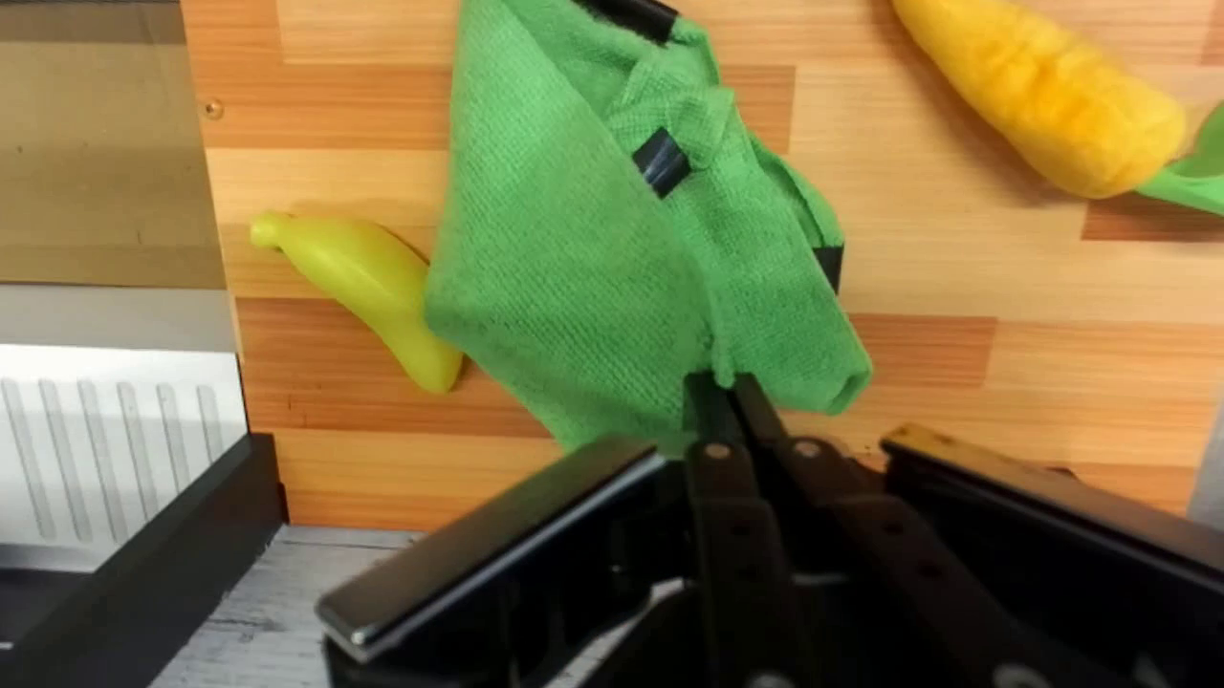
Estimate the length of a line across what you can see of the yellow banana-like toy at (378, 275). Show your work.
Actual size ~ 3.4 cm
Endpoints: (349, 309), (407, 242)
Size in pixels = sqrt((407 - 349)**2 + (309 - 242)**2) = 89 px
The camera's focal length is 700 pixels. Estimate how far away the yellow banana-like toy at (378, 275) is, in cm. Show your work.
Depth = focal length * actual size / size in pixels = 700 * 3.4 / 89 = 26.7 cm
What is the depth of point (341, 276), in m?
0.267
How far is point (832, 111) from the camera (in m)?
0.245
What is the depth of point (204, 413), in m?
0.311
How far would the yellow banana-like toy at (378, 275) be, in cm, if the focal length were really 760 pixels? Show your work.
Depth = focal length * actual size / size in pixels = 760 * 3.4 / 89 = 29.0 cm
